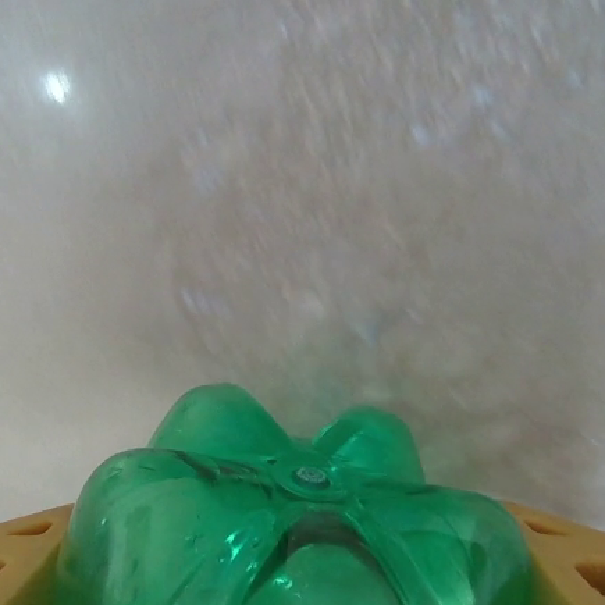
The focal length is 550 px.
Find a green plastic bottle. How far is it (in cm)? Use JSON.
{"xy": [235, 543], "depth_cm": 6.0}
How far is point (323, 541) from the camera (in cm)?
6.1
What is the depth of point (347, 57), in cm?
9.8
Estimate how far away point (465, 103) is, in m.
0.093
